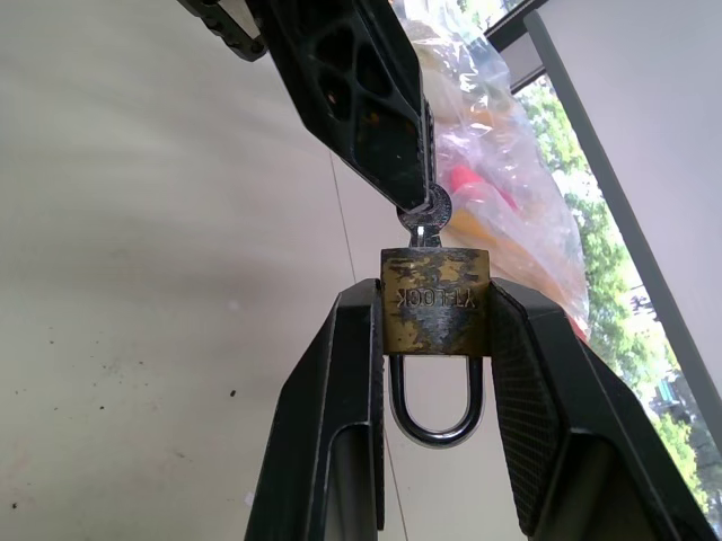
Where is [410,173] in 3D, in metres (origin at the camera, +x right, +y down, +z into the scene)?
(0.013, -0.022, 0.102)

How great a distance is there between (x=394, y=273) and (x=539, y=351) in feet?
0.119

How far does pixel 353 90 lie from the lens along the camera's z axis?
0.302ft

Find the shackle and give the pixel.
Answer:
(436, 408)

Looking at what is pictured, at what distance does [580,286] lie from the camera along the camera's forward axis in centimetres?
48.4

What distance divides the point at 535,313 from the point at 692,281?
64.6cm

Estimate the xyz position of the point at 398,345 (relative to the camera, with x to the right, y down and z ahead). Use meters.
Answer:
(0.009, 0.016, 0.093)

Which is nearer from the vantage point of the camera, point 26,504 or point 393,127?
point 393,127

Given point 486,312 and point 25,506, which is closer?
point 486,312

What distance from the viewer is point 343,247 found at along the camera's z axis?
0.340m

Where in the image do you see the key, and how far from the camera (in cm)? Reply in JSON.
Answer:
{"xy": [426, 214], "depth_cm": 10.6}

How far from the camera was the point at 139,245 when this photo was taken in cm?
22.0

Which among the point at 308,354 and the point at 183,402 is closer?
the point at 308,354

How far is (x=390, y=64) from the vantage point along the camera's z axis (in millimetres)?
90

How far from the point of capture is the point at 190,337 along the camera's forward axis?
216 mm

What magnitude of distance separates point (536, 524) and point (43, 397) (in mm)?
175

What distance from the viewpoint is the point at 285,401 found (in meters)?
0.065

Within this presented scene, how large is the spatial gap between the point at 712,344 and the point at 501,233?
379mm

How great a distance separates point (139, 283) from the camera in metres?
0.211
